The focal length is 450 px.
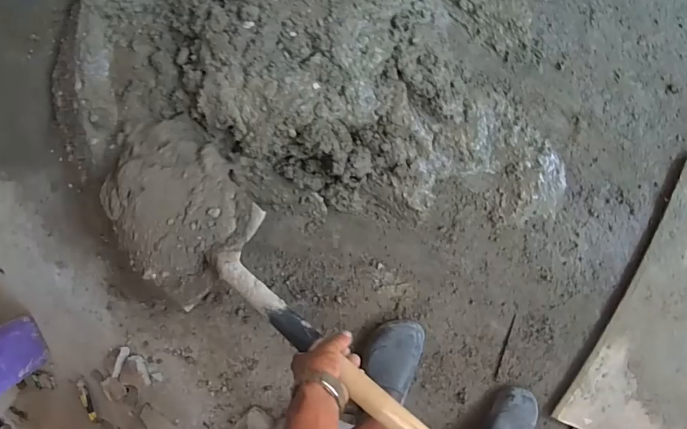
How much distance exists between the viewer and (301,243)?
887mm

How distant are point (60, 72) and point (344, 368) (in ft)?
2.950

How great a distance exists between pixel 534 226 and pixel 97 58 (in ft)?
3.021

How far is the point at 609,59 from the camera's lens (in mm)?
712

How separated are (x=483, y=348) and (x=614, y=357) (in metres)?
0.294

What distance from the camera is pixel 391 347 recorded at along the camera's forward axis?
2.750 feet

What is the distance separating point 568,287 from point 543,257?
3.25 inches

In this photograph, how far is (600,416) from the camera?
0.803m

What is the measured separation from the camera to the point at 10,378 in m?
0.931

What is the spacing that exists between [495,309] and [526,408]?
228 mm

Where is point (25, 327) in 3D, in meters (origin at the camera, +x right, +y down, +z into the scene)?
(-0.932, 0.282, 1.042)

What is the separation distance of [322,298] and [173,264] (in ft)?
1.046

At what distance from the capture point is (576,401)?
80.8cm

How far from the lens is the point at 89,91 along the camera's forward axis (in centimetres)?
77.8

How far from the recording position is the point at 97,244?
100.4 centimetres

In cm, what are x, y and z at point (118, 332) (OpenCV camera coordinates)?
(-58.5, 28.4, 102.6)

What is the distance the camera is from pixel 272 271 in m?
0.908

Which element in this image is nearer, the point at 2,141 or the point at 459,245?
the point at 459,245

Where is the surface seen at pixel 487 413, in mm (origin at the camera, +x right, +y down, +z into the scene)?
(320, 424, 873)
